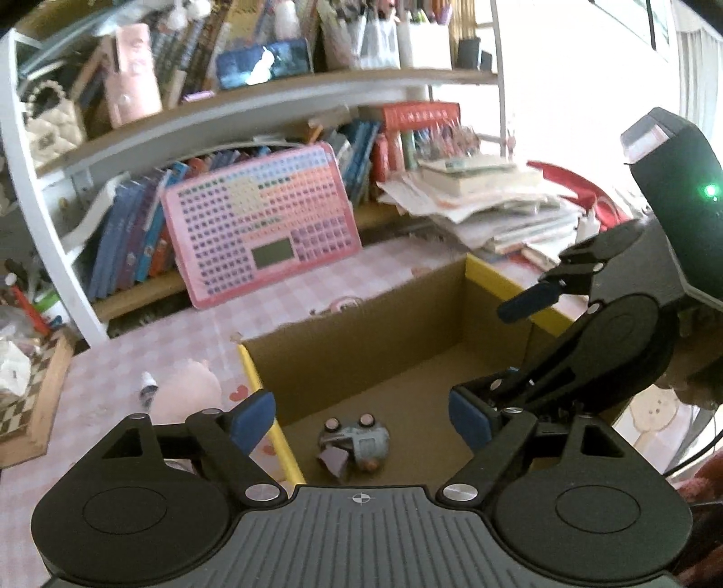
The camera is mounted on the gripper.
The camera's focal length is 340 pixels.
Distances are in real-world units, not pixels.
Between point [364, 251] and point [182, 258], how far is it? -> roughly 32.8 centimeters
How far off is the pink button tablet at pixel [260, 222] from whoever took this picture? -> roughly 54.4 centimeters
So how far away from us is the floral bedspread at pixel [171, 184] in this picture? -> no floral bedspread in this image
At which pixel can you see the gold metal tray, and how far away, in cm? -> gold metal tray not visible
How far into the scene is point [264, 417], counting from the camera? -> roughly 12.1 centimeters
